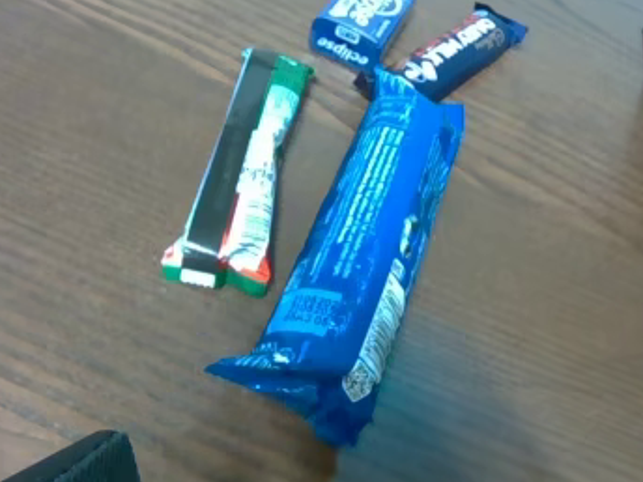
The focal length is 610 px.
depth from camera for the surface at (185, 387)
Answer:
It's about 8.5 in away.
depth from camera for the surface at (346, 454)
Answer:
It's about 8.3 in away.
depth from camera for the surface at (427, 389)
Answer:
It's about 9.2 in away.
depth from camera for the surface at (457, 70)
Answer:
It's about 13.4 in away.
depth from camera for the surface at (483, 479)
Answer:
It's about 8.5 in away.
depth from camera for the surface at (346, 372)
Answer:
It's about 7.4 in away.
